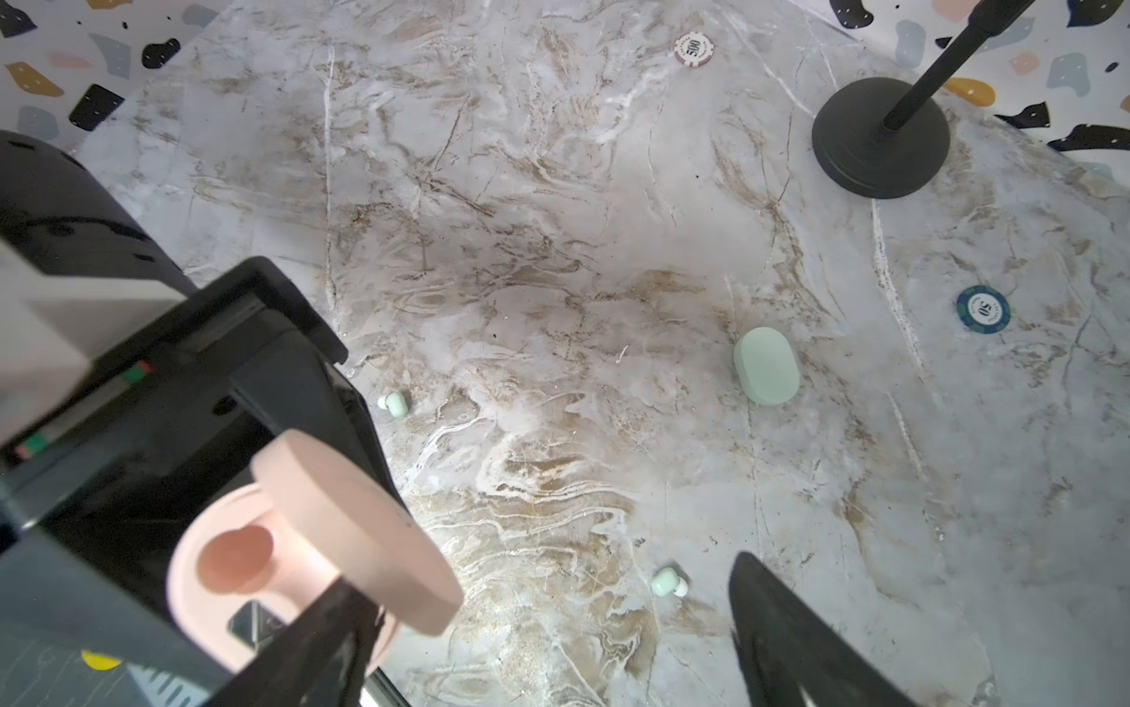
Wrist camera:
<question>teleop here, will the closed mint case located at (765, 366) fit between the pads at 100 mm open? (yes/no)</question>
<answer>Yes</answer>
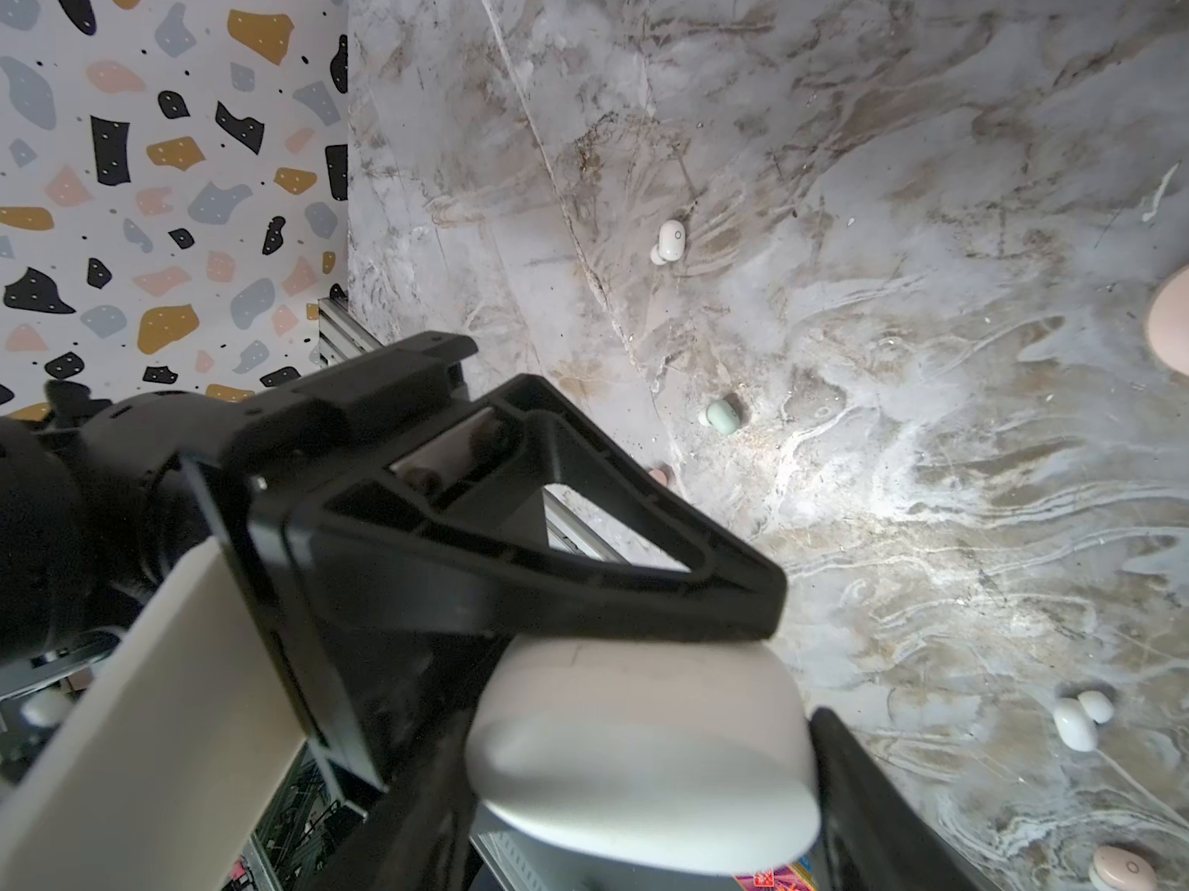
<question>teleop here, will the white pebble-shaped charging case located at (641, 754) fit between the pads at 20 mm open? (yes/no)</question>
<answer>No</answer>
